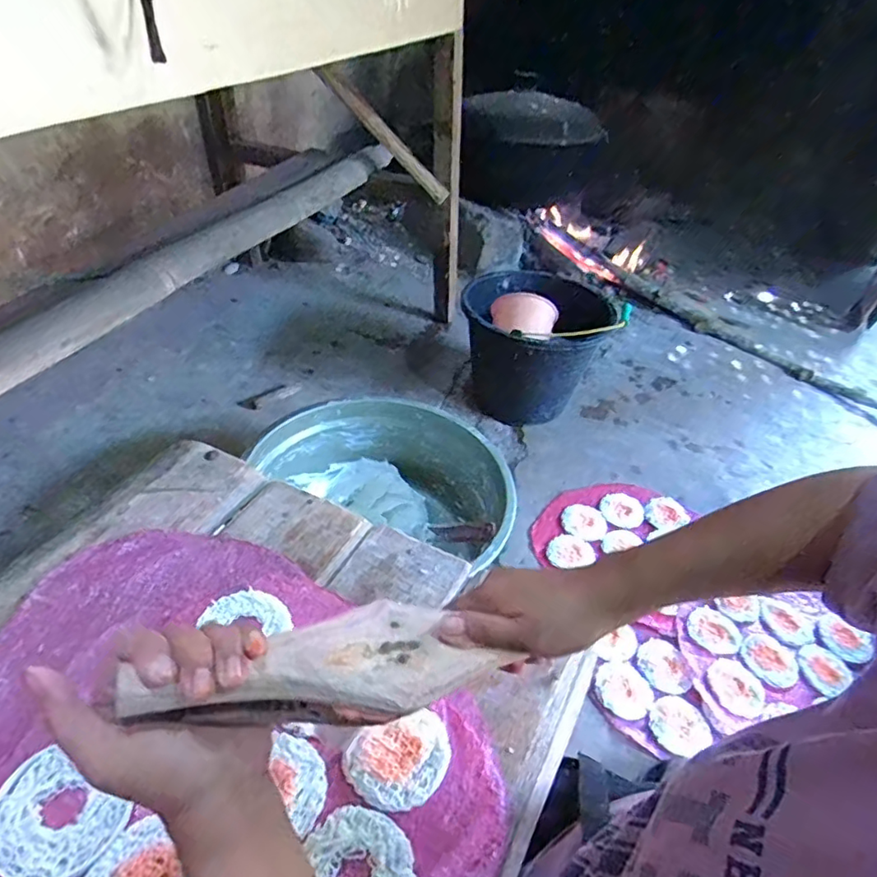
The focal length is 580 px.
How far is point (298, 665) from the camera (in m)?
0.318
